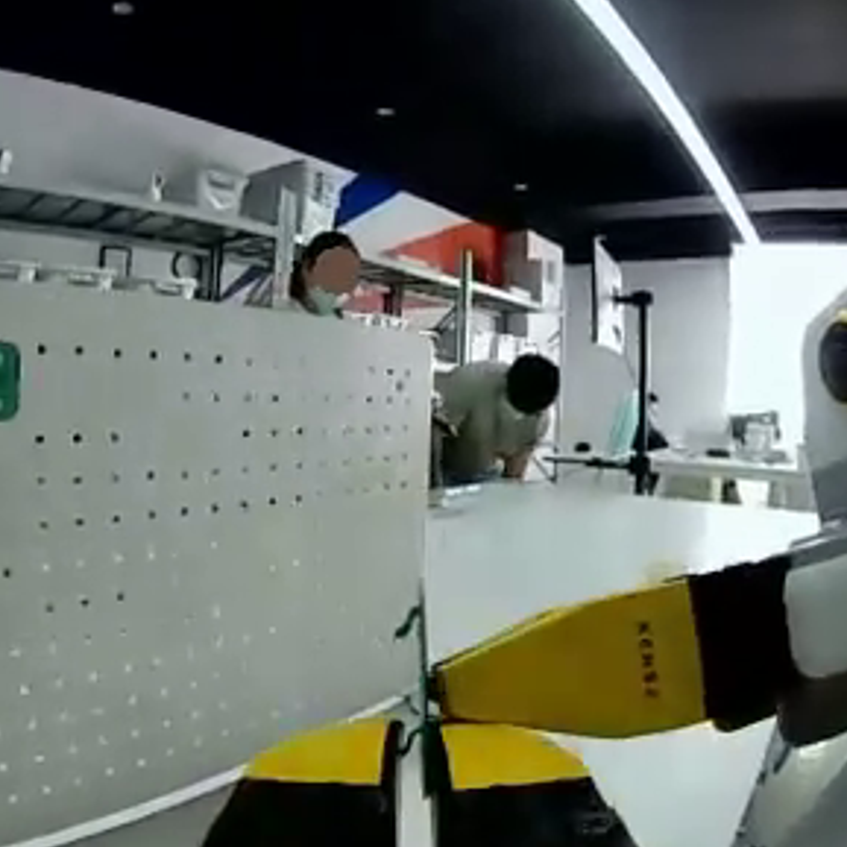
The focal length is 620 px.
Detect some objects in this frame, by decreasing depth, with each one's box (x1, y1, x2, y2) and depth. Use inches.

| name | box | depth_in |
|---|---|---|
| metal shelving rack | [363, 255, 542, 317] | 151.2 |
| computer monitor | [592, 240, 624, 352] | 84.0 |

